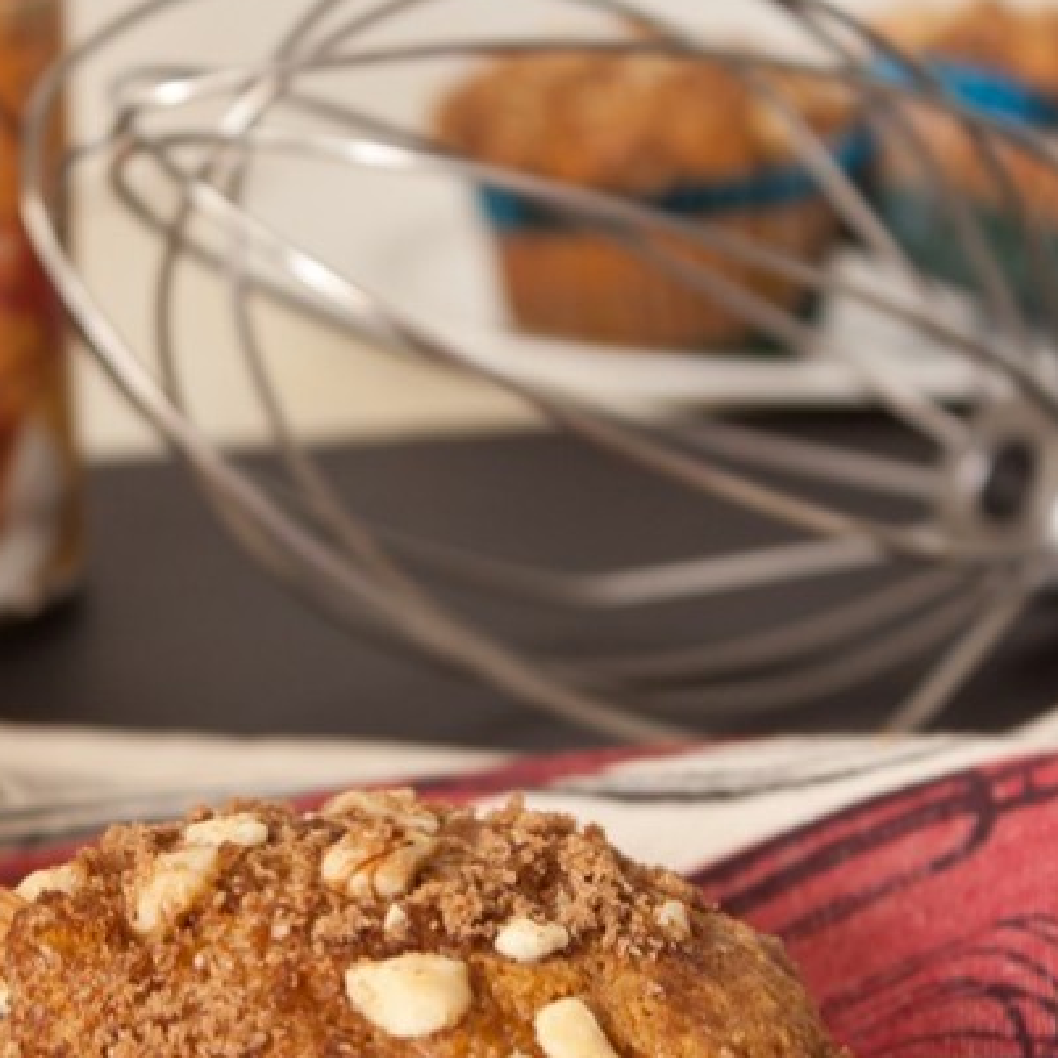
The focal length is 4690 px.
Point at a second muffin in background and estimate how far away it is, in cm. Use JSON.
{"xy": [656, 167], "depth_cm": 85.0}
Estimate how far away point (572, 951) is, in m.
0.452
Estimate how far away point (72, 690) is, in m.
0.681
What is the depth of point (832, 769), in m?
0.538
